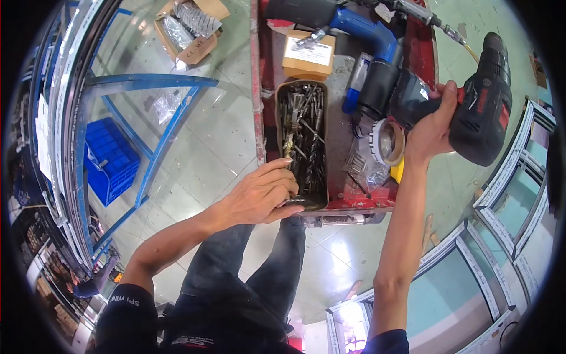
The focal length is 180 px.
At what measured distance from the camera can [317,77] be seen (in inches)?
10.69

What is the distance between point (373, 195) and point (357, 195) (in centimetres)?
4.1

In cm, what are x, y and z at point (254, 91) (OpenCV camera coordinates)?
(-4.7, -12.6, 26.2)

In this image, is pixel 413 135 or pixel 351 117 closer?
pixel 413 135

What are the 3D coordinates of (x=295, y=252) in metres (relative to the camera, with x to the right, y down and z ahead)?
(0.036, 0.273, 0.576)

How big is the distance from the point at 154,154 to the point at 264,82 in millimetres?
924

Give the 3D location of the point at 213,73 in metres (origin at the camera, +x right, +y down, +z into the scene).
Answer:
(-0.391, -0.541, 0.831)

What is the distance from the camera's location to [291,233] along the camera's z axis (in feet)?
2.056

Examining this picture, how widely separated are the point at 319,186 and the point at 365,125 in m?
0.161

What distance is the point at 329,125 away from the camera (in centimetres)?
34.1

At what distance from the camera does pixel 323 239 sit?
51.20 inches

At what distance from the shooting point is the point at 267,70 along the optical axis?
0.973 ft

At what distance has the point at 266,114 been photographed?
322 millimetres

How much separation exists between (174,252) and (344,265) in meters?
1.535

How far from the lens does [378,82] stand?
252 millimetres

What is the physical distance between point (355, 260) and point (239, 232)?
50.60 inches

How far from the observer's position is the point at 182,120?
3.128 feet

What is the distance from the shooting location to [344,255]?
1383mm

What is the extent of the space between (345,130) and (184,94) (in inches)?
38.58
